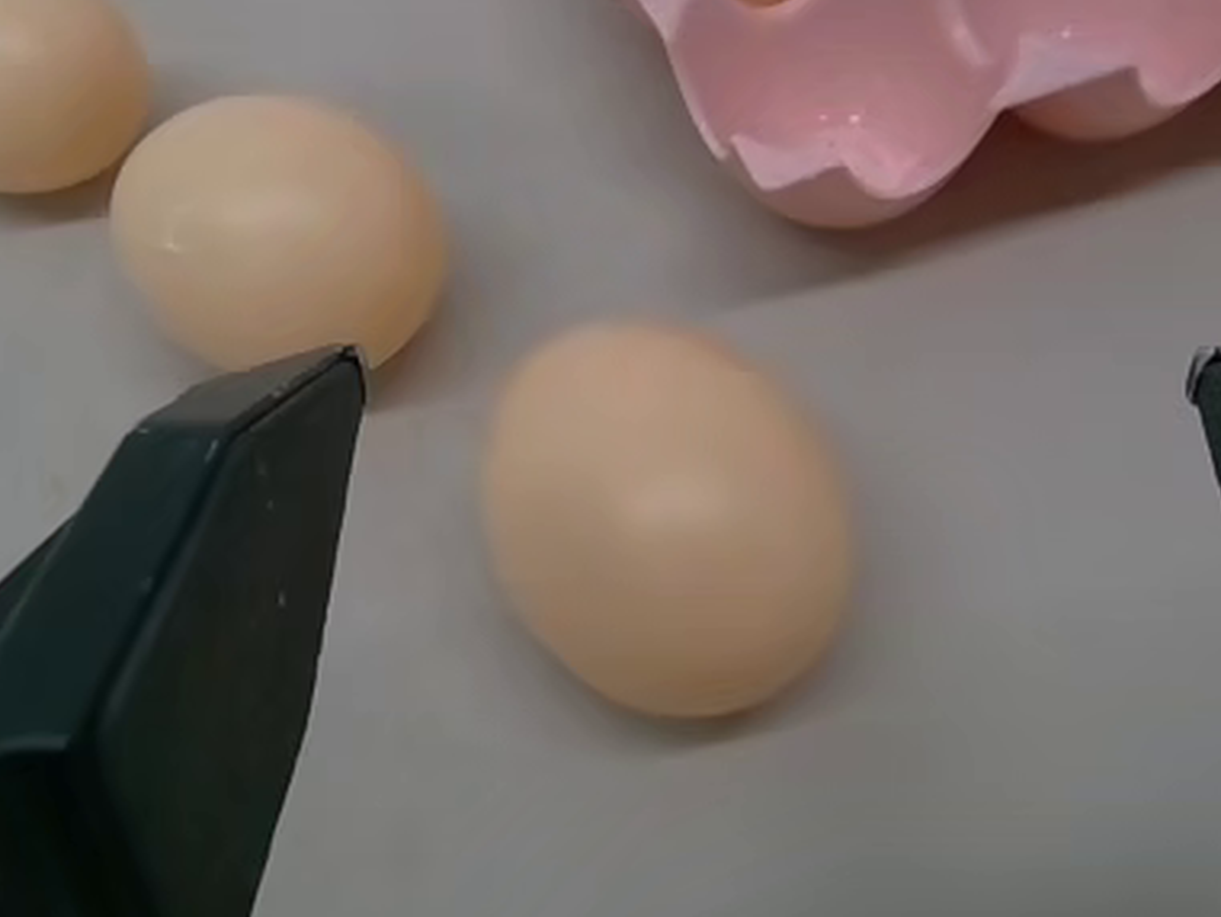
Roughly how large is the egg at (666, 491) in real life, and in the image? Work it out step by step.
Real size ≈ 4.2 cm
Endpoints: (666, 331), (666, 716)
Size in pixels = 716 − 331 = 385 px
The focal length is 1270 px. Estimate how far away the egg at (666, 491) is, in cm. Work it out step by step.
Distance from the camera = focal length × real size / size in pixels = 1270 × 4.2 / 385 = 13.9 cm
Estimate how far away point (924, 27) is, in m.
0.194
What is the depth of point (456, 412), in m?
0.175
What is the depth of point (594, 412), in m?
0.135
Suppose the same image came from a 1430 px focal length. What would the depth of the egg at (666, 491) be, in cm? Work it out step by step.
Distance from the camera = focal length × real size / size in pixels = 1430 × 4.2 / 385 = 15.6 cm
